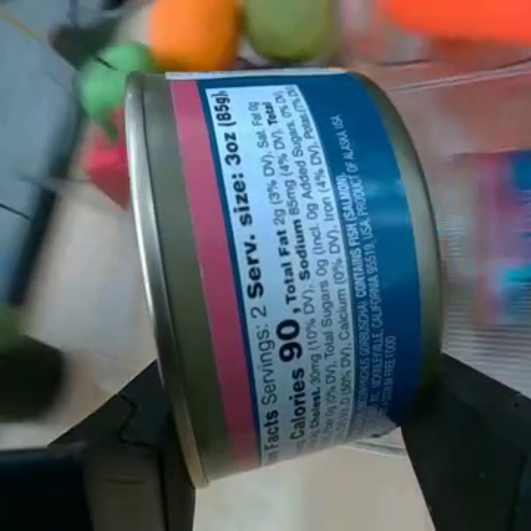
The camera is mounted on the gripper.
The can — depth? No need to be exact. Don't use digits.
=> seven centimetres
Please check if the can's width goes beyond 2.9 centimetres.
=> yep
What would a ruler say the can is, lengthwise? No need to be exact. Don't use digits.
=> seven centimetres
